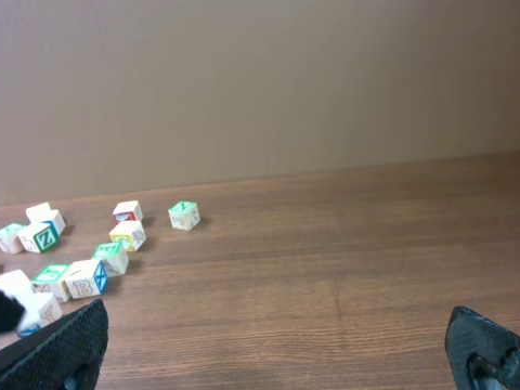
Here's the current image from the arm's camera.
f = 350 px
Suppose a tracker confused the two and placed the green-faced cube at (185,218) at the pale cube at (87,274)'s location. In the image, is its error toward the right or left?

Left.

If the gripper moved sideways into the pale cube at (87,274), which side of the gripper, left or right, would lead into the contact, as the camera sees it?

Left.

